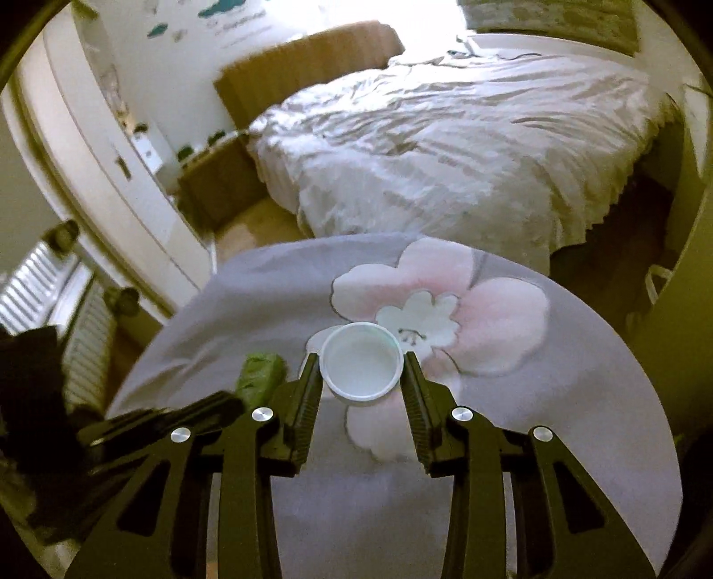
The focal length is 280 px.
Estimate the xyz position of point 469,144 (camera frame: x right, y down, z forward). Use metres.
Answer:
(0.207, -0.283, 0.425)

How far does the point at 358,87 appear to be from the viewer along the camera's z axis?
1512mm

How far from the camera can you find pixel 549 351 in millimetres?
134

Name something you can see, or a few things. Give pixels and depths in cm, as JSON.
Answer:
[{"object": "white cup", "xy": [361, 368], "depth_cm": 11.7}]

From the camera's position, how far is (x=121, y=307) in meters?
0.47

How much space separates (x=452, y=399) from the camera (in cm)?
8.6

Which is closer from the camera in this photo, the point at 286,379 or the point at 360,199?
the point at 286,379

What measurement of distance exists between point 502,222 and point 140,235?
109.2 cm

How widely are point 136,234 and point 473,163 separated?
1044 mm

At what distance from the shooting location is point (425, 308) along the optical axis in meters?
0.19

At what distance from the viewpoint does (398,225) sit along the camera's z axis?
37.3 centimetres

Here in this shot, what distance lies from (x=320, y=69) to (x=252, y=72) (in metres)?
0.53

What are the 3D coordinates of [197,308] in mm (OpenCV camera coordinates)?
(-185, 13, 280)

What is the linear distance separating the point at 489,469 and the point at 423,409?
1.25 inches

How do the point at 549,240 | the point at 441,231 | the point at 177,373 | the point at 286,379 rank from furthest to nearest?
the point at 549,240
the point at 441,231
the point at 177,373
the point at 286,379

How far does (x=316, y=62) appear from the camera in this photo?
1.53 meters

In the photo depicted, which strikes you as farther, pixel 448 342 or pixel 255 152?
pixel 255 152

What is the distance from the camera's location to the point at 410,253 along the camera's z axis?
0.23m
